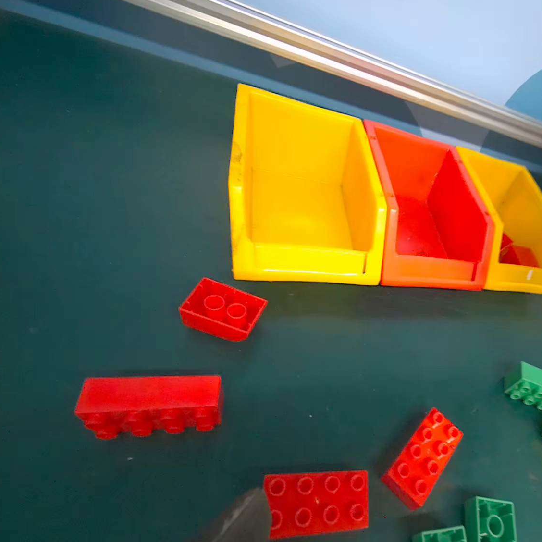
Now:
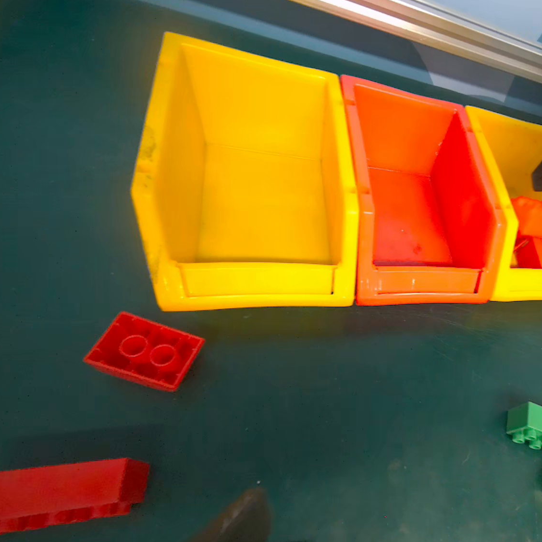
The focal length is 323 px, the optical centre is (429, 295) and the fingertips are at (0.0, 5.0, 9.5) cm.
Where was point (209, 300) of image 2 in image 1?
[271, 272]
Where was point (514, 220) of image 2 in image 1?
[500, 223]
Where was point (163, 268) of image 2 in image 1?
[242, 243]
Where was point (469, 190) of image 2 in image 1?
[462, 205]
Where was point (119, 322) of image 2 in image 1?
[203, 284]
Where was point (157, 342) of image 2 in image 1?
[232, 301]
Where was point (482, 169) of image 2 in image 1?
[472, 188]
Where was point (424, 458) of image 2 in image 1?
[440, 407]
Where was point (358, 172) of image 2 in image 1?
[384, 182]
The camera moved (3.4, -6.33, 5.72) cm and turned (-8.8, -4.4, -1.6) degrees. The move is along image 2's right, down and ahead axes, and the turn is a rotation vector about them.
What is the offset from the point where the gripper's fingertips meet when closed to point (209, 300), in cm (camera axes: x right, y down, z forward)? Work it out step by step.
In image 1: (271, 272)
Lens distortion: small
Without the rotation = (271, 272) rotated by (8.8, 4.4, 1.6) degrees = (299, 219)
Disparity in x = 299 - 209 = 90 px
Pixels from centre = 299 - 429 = -130 px
Depth = (focal length × move right - pixels from centre × move ahead) / disparity = (323 × 3.4 - (-130) × 5.72) / 90 = (1098.2 - (-743.6)) / 90 = 1841.8 / 90 = 20.5 cm
Right of the camera = (x - centre x) × depth / focal length = (209 - 429) × 20.5 / 323 = -14.0 cm
Down from the camera = (y - centre y) × depth / focal length = (300 - 295) × 20.5 / 323 = 0.3 cm
From the fingertips = (right, down, depth) - fingertips = (-14.0, 0.3, 20.5) - (0.0, 5.0, 9.5) = (-14.0, -4.7, 11.0) cm
Between the fingers? no
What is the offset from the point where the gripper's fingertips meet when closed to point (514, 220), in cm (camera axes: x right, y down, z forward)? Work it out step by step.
In image 1: (500, 223)
Lens distortion: small
Without the rotation = (500, 223) rotated by (8.8, 4.4, 1.6) degrees = (534, 169)
Disparity in y = 169 - 220 = -51 px
Pixels from centre = 169 - 295 = -126 px
Depth = (focal length × move down - pixels from centre × move ahead) / disparity = (323 × (-6.33) - (-126) × 5.72) / (-51) = (-2044.59 - (-720.72)) / (-51) = -1323.87 / (-51) = 26.0 cm
Right of the camera ≈ 6.9 cm
Down from the camera ≈ -5.7 cm
From the fingertips = (right, down, depth) - fingertips = (6.9, -5.7, 26.0) - (0.0, 5.0, 9.5) = (6.9, -10.7, 16.5) cm
Between the fingers? no
